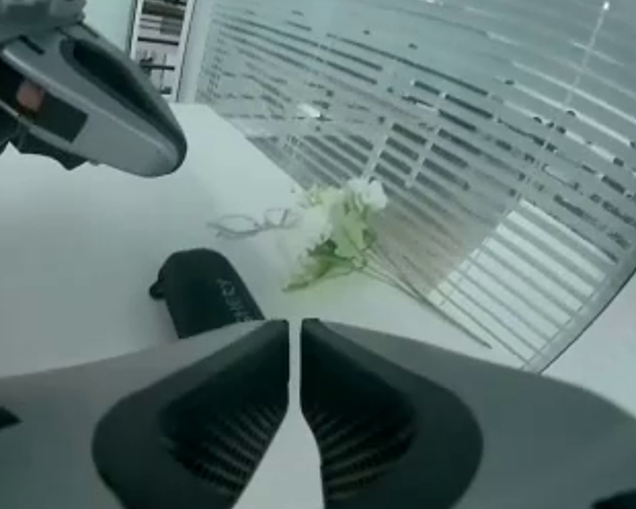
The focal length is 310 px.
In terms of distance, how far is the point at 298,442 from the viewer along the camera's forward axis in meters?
0.24

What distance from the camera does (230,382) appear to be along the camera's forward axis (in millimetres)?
84

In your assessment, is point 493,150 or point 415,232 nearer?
point 493,150

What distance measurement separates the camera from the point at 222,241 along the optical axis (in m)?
0.37

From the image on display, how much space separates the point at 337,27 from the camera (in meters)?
0.41

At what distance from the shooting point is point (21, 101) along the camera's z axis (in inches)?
3.69

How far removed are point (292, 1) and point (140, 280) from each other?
54.1 cm

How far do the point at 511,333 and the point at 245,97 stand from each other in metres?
0.68

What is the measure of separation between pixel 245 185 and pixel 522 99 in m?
0.39

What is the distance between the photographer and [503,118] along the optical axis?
0.31 meters

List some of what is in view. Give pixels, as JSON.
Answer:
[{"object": "glasses case", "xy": [214, 292]}]

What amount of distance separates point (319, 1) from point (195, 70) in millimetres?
525

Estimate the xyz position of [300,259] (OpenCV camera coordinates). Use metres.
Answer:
(-0.021, 0.007, 0.381)

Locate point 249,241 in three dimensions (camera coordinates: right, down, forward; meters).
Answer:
(-0.085, -0.015, 0.382)

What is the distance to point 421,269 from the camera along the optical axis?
0.45 metres

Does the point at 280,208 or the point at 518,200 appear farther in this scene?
the point at 280,208

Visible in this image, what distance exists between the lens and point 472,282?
410 millimetres

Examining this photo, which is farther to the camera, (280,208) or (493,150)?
(280,208)
